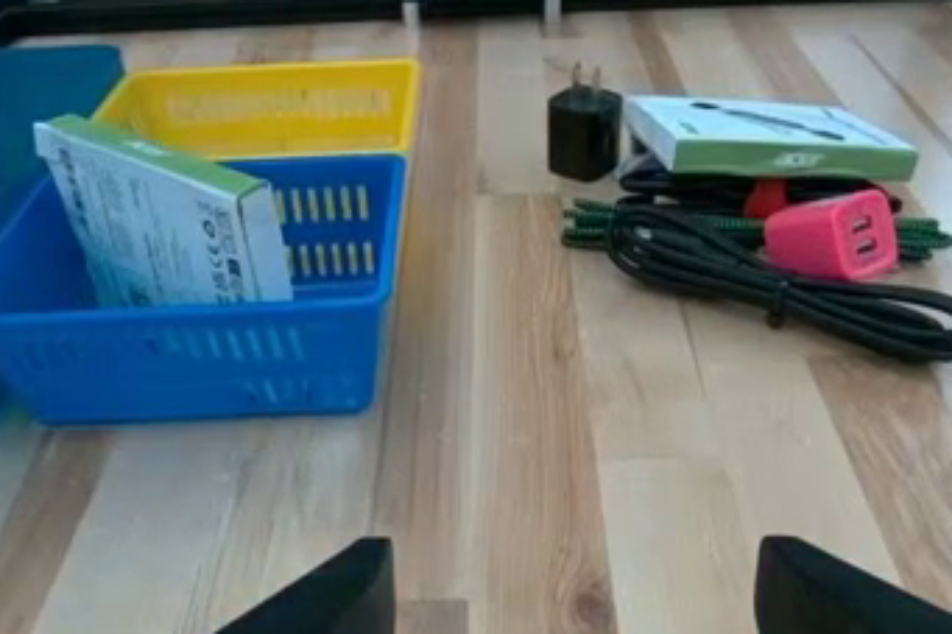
Operator: For alignment with the yellow basket at <333, 107>, how should the TCP move across and up or down in its own frame? Answer in m. Round it.
Robot: left: 0.10 m / up: 0.05 m
Operator: What distance along the pointing axis separates the jaws from the yellow basket at <333, 107>? Answer in m. Round it.
Robot: around 0.41 m
Operator: Under 0.098 m from my fingertips to the small blue basket at <171, 361>? (Y/N)
Robot: N
